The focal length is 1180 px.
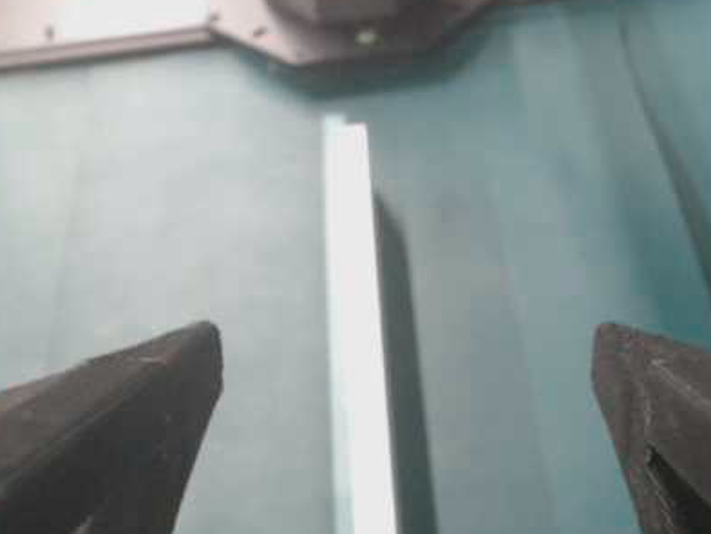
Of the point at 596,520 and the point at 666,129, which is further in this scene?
the point at 666,129

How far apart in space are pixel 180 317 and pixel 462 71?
241 millimetres

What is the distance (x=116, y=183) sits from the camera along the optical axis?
692mm

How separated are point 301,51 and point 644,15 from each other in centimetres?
21.9

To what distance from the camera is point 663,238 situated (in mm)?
607

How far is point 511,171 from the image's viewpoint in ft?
2.150

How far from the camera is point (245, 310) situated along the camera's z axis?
610 millimetres

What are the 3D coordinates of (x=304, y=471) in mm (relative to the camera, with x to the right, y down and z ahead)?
(-23, 93, 536)

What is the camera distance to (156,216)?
66.8cm

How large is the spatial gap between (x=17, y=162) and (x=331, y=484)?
1.025 feet

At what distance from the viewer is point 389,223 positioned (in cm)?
63.8

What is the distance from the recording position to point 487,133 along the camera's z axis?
26.76 inches

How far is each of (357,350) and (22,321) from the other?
189mm

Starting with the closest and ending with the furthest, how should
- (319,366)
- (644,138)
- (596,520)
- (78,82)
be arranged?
(596,520) → (319,366) → (644,138) → (78,82)

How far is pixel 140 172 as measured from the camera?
0.696 metres

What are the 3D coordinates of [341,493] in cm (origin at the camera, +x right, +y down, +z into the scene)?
(-0.7, 10.2, 52.8)

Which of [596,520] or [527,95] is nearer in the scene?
[596,520]

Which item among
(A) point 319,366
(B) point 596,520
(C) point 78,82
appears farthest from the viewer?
(C) point 78,82

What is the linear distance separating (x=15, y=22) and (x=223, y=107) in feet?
0.651

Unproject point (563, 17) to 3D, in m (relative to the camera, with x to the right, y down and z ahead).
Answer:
(0.133, -0.160, 0.748)

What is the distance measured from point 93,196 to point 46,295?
77mm

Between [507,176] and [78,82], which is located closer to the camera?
[507,176]

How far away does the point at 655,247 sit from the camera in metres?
0.603
